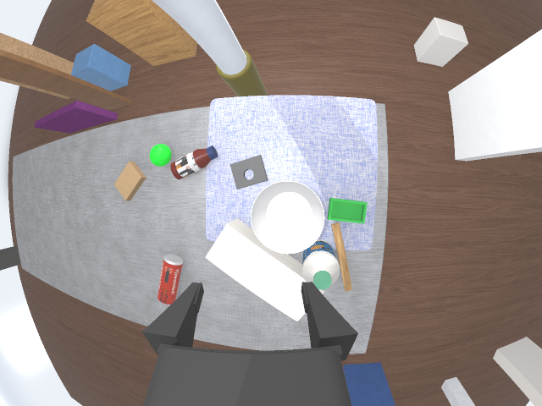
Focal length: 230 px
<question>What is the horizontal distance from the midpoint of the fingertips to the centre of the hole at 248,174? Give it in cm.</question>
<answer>13</answer>
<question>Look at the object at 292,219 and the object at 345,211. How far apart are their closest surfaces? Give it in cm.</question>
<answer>2</answer>
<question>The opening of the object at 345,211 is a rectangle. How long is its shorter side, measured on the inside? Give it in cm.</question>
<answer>4</answer>
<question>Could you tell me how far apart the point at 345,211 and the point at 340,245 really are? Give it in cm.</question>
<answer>8</answer>
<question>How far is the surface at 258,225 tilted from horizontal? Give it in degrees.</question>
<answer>68</answer>
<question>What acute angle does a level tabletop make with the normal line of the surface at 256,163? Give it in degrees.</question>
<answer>90</answer>
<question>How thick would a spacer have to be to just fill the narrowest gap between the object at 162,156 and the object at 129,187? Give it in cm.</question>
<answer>6</answer>
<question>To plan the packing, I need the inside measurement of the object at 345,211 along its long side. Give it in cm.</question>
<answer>7</answer>
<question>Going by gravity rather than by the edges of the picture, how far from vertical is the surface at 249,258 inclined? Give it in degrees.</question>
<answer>90</answer>
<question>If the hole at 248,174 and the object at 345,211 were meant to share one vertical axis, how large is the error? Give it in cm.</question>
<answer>23</answer>
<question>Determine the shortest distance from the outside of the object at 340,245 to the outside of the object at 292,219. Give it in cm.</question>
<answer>3</answer>
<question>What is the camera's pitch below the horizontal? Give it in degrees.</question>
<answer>80</answer>
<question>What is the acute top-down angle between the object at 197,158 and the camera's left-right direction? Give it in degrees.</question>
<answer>22</answer>
